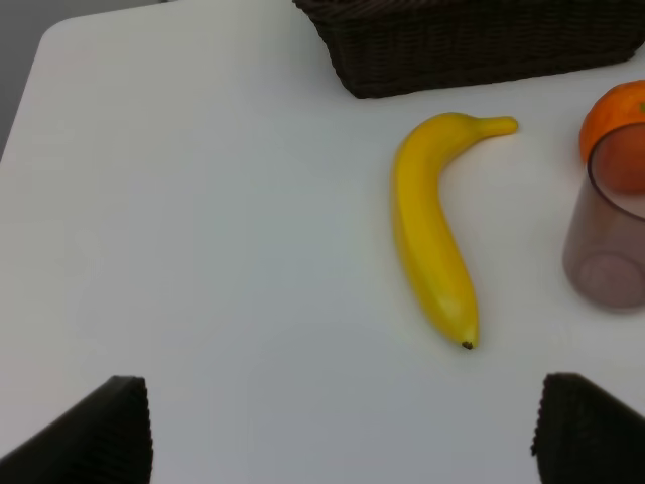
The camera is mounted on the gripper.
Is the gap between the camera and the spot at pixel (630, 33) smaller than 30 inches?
yes
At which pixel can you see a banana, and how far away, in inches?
(432, 232), 15.7 inches
